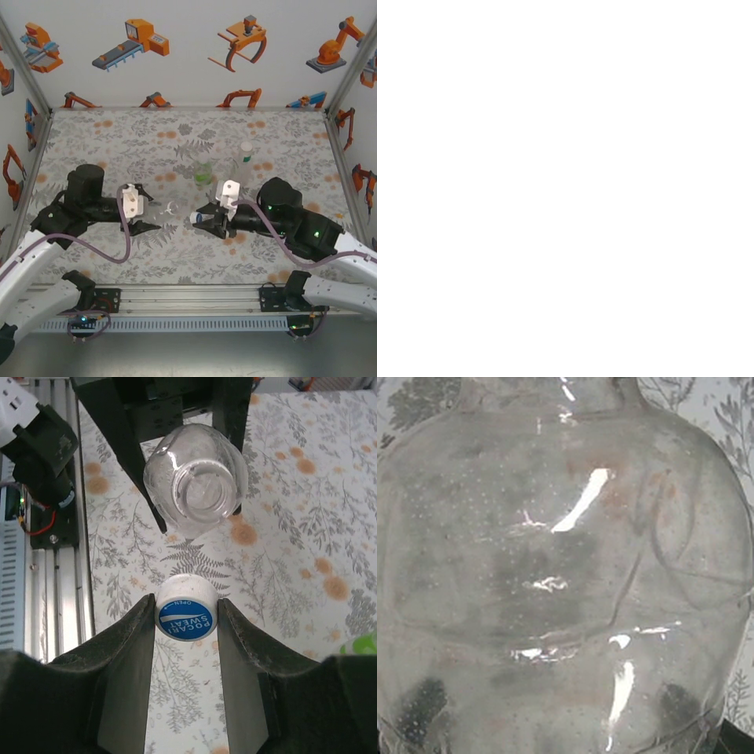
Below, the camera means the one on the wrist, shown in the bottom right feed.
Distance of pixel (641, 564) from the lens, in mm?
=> 72 mm
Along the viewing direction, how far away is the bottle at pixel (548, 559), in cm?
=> 6.9 cm
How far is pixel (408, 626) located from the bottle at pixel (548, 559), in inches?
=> 0.8 in
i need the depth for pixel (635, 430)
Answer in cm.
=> 7.7 cm
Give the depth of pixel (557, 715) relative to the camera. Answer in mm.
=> 70 mm
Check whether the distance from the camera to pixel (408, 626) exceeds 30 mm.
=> Yes
